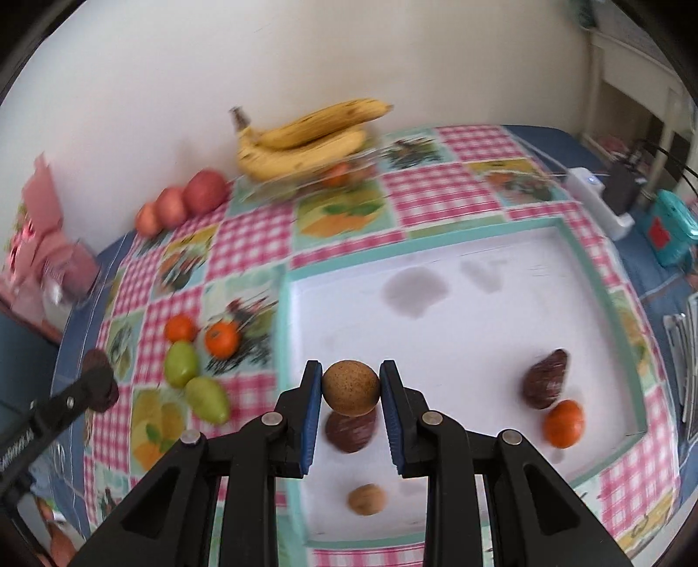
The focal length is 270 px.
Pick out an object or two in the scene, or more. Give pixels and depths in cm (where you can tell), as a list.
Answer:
- orange tangerine (564,423)
- small brown round fruit (367,500): 14.1 cm

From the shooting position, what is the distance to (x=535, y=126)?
35.7 cm

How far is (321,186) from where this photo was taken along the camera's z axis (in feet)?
1.10

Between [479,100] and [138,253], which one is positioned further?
[138,253]

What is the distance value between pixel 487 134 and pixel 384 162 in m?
0.20

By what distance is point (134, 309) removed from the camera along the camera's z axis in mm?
328

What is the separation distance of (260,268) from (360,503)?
0.25 meters

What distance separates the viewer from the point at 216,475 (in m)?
0.06

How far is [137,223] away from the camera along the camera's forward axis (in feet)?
1.29

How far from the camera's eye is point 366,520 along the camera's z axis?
149 millimetres

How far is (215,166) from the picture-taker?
0.42 meters

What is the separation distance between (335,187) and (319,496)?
1.145ft

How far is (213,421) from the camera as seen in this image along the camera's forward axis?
0.637 ft

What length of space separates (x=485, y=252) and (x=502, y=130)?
0.31m

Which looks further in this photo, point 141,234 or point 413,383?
point 141,234

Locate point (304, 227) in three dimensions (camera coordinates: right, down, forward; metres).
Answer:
(-0.051, -0.086, 0.307)

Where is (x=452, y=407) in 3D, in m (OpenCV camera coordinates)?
(0.079, 0.081, 0.179)

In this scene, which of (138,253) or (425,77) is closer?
(425,77)
